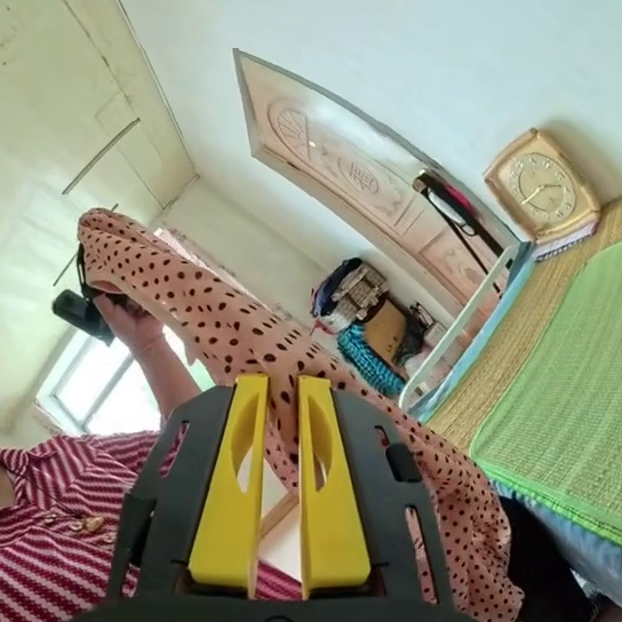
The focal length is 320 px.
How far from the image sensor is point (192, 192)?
3.445 meters

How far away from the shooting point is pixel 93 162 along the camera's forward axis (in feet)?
7.178

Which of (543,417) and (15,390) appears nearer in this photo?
(543,417)

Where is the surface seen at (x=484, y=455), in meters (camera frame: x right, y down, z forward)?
(0.408, 0.306, 0.627)

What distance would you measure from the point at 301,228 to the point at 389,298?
40.25 inches

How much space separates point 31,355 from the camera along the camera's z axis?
2.634 m

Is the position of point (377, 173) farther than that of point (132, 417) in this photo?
No

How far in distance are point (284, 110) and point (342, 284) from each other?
1.275 m

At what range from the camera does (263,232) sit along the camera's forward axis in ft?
11.100

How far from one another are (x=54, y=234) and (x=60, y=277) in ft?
1.631

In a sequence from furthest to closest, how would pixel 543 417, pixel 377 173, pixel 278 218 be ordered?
1. pixel 278 218
2. pixel 377 173
3. pixel 543 417

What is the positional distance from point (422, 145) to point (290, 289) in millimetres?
2110

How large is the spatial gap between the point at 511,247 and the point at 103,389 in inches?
157.02

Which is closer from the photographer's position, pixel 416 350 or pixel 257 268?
pixel 416 350

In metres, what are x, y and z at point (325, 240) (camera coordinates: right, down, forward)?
(0.127, -0.620, 2.840)

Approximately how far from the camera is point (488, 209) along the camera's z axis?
133.4 centimetres

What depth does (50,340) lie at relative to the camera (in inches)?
110.93

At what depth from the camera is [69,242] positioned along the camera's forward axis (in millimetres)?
2450

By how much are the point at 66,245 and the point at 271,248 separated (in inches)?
78.96

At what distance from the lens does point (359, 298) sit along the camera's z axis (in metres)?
2.487

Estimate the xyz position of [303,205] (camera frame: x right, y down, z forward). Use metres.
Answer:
(-0.051, -0.862, 2.592)

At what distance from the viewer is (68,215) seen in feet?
7.493

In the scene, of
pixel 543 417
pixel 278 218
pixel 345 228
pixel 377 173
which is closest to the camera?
pixel 543 417
